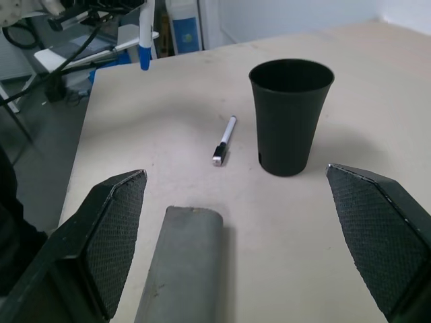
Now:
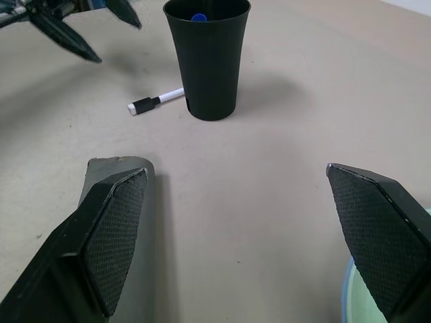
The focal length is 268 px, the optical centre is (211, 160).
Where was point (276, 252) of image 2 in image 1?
out of view
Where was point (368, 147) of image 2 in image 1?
out of view
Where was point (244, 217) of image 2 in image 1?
[307, 288]
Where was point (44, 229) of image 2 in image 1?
hidden
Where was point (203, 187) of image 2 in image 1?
[268, 247]
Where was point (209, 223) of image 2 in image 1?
[272, 287]
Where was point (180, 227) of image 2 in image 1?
[243, 286]
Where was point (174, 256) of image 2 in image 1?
[234, 316]
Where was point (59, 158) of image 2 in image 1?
hidden
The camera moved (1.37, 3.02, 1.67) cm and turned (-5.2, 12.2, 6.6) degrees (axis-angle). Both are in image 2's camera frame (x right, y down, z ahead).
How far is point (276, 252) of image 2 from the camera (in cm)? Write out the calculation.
In image 1: out of view, so can't triangulate
Depth ~ 19.9 cm
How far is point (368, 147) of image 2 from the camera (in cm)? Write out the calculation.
In image 1: out of view, so can't triangulate
Depth ~ 27.2 cm
